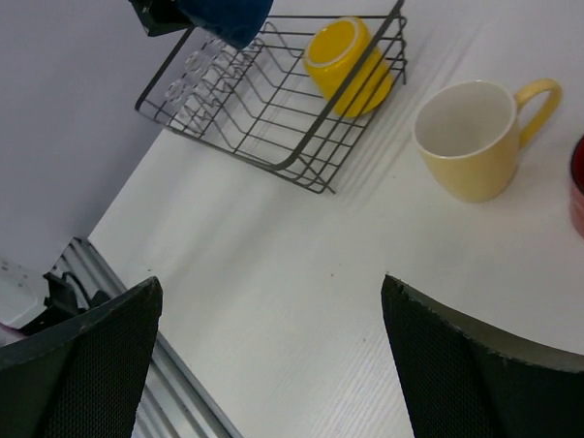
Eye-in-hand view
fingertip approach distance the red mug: 14 cm.
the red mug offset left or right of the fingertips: Right by 23 cm.
